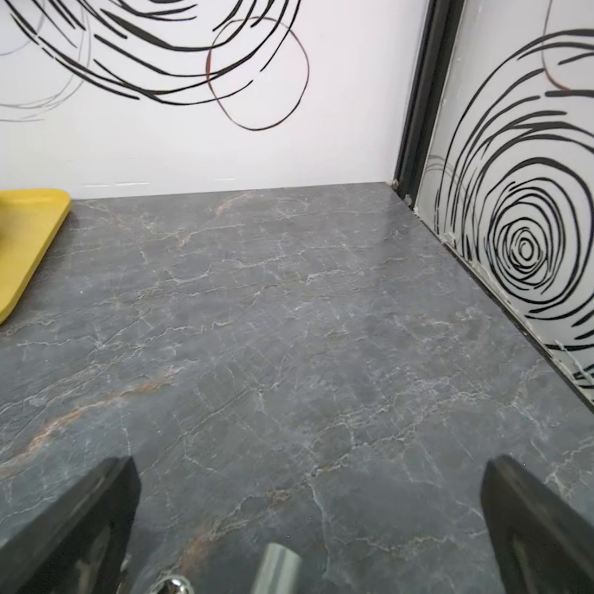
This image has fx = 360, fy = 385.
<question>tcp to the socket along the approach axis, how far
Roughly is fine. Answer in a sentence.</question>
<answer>Along where the gripper points, the separation between its tips and the socket is 2 centimeters.</answer>
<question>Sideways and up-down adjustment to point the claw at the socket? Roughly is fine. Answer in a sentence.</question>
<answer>Aiming the tool tip at the socket without moving forward requires 2 centimeters to the left and 9 centimeters down.</answer>
